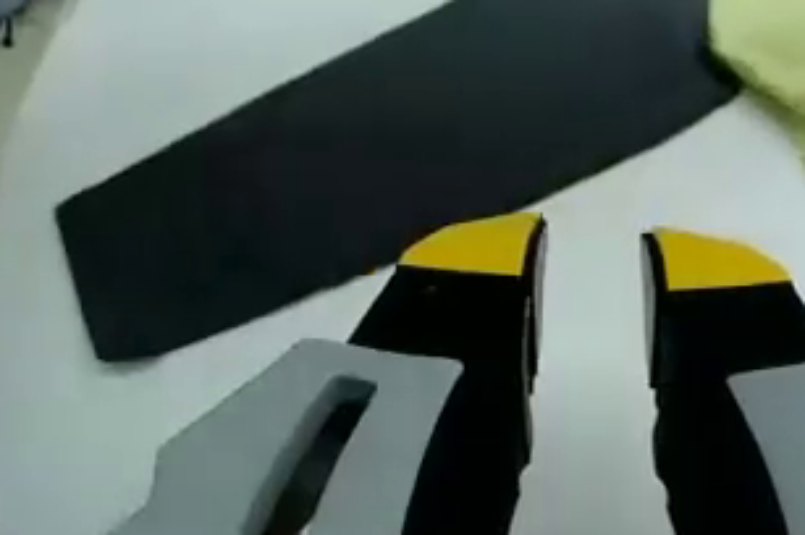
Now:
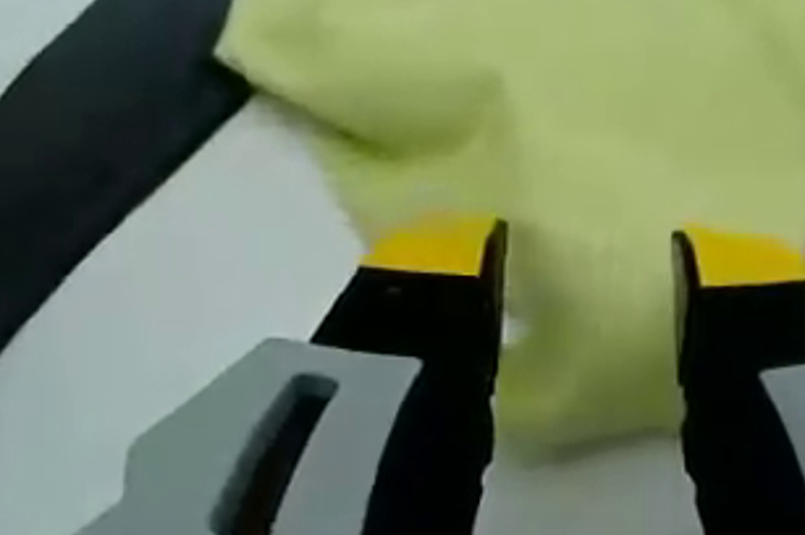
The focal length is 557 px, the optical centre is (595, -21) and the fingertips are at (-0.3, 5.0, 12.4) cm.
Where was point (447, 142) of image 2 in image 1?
out of view
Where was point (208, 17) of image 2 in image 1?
[693, 14]
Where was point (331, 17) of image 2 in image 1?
out of view
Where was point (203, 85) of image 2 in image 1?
[699, 70]
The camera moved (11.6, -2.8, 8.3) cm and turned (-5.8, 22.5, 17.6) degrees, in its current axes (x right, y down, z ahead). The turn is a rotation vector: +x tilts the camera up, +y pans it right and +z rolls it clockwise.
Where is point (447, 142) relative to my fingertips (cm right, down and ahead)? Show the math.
Same point in image 1: out of view, so can't triangulate
Depth by eye ≈ 18.3 cm
Right of the camera ≈ -5.2 cm
Down from the camera ≈ 5.7 cm
Offset = (right, down, depth) − fingertips = (-5.2, 5.7, 18.3) − (-0.3, 5.0, 12.4) = (-4.9, 0.7, 5.9) cm
Would the fingertips close on that exact spot? no
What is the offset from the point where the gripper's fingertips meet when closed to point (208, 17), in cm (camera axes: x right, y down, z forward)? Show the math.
Same point in image 1: (693, 14)
Lens distortion: too large to triangulate
Depth by eye ≈ 21.6 cm
Right of the camera ≈ -18.3 cm
Down from the camera ≈ 1.8 cm
Offset = (right, down, depth) − fingertips = (-18.3, 1.8, 21.6) − (-0.3, 5.0, 12.4) = (-18.0, -3.2, 9.2) cm
Would the fingertips close on that exact spot? no
